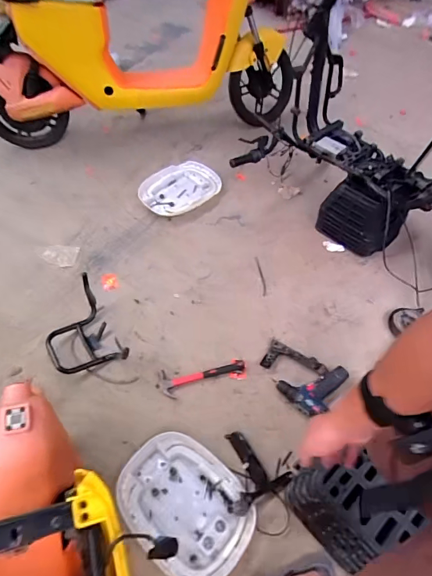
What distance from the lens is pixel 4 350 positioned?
51.78 inches

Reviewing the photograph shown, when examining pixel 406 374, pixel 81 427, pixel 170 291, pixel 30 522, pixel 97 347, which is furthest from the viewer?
pixel 170 291

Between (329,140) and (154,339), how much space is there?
0.990 metres

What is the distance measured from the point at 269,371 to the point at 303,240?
0.608 metres

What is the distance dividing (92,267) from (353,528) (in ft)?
3.814

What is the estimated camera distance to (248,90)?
199.6cm

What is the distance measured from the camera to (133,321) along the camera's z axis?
4.511 ft

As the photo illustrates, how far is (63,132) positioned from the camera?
1.886 metres

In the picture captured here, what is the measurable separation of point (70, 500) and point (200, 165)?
1524 mm

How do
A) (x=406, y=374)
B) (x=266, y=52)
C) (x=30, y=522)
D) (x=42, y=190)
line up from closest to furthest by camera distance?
(x=406, y=374), (x=30, y=522), (x=42, y=190), (x=266, y=52)

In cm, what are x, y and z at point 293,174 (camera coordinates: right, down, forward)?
(35.8, -52.8, 180.4)

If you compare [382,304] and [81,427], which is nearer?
[81,427]

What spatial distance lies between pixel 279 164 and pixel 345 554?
1.486 meters

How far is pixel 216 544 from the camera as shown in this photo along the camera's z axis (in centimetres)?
99.9

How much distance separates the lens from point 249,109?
2082mm

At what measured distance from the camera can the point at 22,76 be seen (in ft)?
5.280

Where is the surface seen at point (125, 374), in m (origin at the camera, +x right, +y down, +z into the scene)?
(-0.287, 0.272, 1.256)

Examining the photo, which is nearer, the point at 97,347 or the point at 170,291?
the point at 97,347

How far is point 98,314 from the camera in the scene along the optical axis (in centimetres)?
139.0

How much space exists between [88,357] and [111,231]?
0.566m

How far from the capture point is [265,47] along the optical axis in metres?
1.891

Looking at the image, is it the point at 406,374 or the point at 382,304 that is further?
the point at 382,304

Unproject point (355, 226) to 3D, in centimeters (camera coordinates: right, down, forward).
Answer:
(51.5, -22.8, 144.1)
